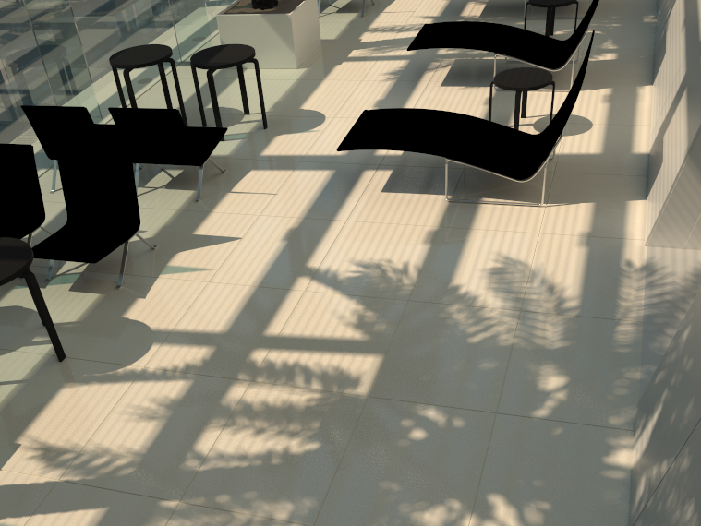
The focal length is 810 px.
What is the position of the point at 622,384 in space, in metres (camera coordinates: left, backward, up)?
(-1.71, -5.07, -0.76)

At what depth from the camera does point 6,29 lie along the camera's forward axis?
320 inches

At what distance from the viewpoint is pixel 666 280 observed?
6.04 m

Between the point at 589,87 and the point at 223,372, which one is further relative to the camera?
the point at 589,87

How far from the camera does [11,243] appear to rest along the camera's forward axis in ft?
18.7

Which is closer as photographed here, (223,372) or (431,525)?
(431,525)

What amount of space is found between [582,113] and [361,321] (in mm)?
4185

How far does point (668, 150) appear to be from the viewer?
6.87m

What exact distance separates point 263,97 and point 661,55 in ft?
14.5

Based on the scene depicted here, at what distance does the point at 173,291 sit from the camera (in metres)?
6.46

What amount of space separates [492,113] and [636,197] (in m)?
2.29

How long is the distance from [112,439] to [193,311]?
1.46 metres

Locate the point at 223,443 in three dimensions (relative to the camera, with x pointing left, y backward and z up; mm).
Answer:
(788, -4857, -1104)

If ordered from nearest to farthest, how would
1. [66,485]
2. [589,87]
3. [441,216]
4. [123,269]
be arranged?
[66,485], [123,269], [441,216], [589,87]

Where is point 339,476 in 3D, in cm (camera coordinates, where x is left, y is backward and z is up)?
(6, -454, -123)

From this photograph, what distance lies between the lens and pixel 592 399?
497 centimetres

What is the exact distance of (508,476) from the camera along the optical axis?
445cm

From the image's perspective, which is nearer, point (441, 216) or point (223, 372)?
point (223, 372)

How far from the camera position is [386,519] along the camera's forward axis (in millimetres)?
4232

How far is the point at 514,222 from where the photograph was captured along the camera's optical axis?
22.8ft

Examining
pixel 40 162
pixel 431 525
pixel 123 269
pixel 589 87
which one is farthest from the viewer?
pixel 589 87

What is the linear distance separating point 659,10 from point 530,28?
5.21 ft

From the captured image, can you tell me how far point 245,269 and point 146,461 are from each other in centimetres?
224
